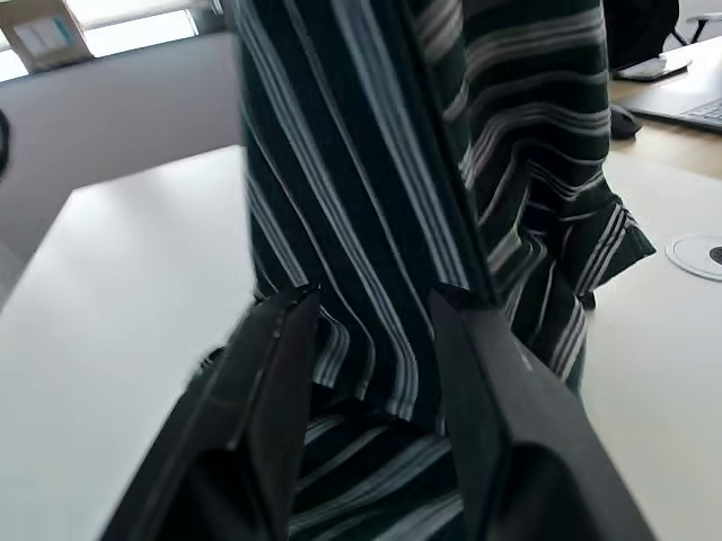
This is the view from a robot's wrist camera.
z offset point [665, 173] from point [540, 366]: 31.0 centimeters
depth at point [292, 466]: 7.1 centimeters
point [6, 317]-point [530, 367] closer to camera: point [530, 367]
